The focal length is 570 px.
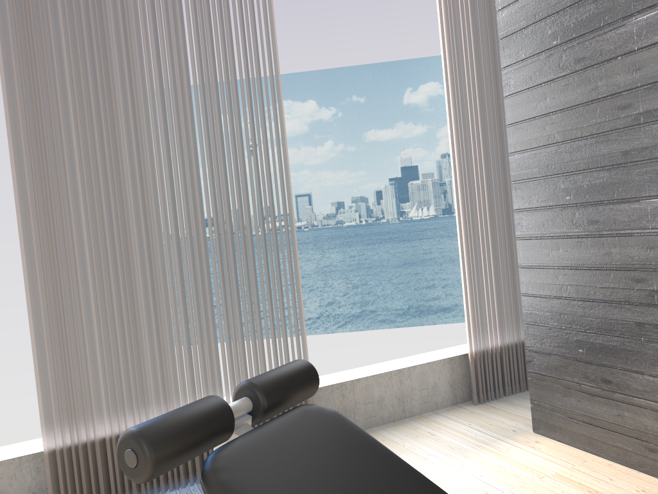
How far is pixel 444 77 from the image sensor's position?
3.00 metres

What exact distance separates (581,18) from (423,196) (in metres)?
29.7

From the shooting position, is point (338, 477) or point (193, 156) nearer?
point (338, 477)

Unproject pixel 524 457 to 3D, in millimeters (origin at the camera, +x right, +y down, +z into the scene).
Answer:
(800, 863, 2337)

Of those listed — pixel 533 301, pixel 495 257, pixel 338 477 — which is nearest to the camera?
pixel 338 477

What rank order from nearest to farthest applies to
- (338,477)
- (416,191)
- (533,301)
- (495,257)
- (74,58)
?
(338,477) → (74,58) → (533,301) → (495,257) → (416,191)

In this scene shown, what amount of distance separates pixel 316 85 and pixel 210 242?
30536 millimetres

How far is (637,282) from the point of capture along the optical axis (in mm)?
2046

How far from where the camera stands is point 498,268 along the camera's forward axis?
10.2ft

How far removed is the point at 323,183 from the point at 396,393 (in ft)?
95.8

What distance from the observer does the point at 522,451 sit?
7.85ft

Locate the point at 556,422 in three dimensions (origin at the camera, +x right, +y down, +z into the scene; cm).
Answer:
(98, 76, 246)

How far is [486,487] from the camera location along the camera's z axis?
211cm

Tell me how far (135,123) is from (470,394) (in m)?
2.19

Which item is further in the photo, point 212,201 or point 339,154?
point 339,154

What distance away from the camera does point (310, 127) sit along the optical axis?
31.7 m

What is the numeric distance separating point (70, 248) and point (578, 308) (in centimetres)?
202

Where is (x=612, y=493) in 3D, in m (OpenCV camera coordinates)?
(0.98, 0.86, 1.98)

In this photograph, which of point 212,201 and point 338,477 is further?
point 212,201

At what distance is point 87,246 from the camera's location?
7.25 feet

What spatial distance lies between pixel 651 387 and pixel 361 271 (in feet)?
97.9

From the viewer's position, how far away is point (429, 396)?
300 cm

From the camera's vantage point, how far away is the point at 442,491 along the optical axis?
3.19 feet
